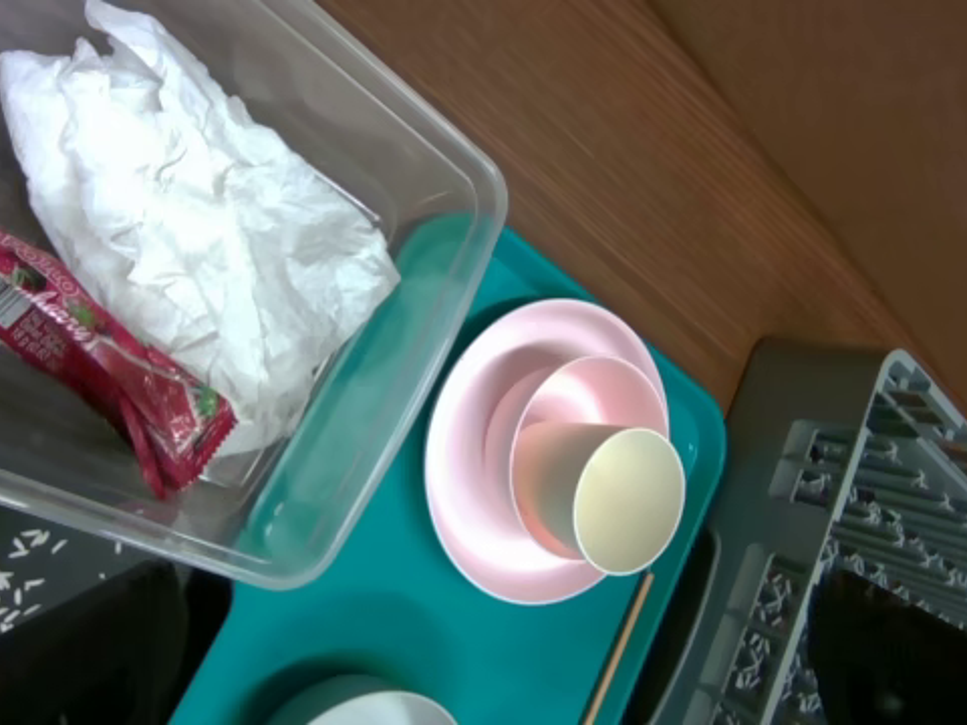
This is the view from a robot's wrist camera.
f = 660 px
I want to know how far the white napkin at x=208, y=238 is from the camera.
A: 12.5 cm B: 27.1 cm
B
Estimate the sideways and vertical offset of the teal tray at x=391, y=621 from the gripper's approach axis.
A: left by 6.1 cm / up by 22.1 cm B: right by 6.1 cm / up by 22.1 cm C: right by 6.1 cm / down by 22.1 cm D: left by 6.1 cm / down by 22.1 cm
D
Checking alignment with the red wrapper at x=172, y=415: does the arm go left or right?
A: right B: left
B
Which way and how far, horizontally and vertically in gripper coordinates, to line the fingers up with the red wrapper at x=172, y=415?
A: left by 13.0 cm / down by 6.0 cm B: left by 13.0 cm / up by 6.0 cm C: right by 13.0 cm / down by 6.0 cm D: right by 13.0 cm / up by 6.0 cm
A
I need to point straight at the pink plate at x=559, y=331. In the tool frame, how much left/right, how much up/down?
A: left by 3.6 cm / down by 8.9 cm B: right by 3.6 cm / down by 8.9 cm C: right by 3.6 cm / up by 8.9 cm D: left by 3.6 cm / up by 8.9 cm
B
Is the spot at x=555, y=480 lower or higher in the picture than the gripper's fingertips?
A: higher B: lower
A
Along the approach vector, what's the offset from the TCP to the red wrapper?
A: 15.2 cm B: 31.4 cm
A
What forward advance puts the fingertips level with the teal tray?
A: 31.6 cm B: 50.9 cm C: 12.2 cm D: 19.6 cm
D
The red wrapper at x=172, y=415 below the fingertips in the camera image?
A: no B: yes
A
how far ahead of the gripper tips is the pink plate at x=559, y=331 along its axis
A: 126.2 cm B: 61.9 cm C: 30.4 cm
C
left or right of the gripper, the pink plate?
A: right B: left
A
